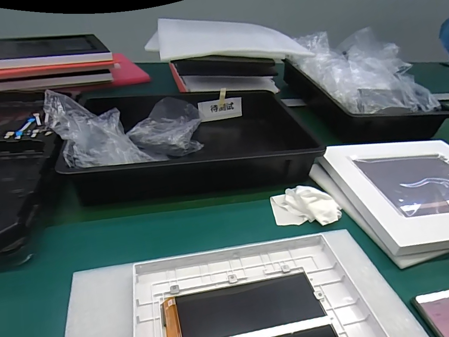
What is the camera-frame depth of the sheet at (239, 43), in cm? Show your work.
Opposite edges: (144, 48), (308, 49)
Real size parallel to the image plane: about 38.2 cm
Size in pixels = sqrt((308 - 144)^2 + (49 - 48)^2) = 164 px
Focal length: about 300 px
Distance from the camera = focal length * real size / size in pixels = 300 * 38.2 / 164 = 69.9 cm
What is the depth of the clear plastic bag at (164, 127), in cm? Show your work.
Opposite edges: (127, 132), (194, 132)
Real size parallel to the image plane: about 13.1 cm
Size in pixels = 194 - 127 = 67 px
Distance from the camera = focal length * real size / size in pixels = 300 * 13.1 / 67 = 58.7 cm
